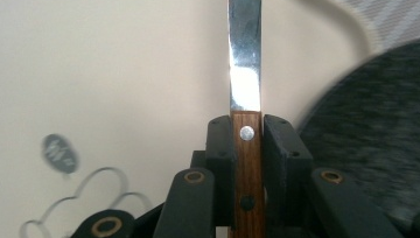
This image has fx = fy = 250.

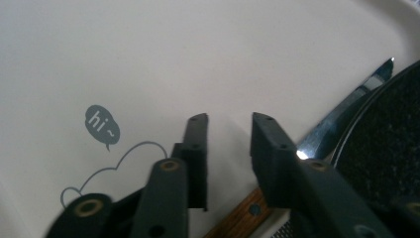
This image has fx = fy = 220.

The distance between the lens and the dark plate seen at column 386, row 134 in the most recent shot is 10 cm.
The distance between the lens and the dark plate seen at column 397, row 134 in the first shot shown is 12 cm.
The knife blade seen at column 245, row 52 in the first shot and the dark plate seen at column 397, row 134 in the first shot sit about 9 cm from each other.
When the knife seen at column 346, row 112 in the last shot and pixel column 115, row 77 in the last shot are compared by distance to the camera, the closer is the knife seen at column 346, row 112 in the last shot.
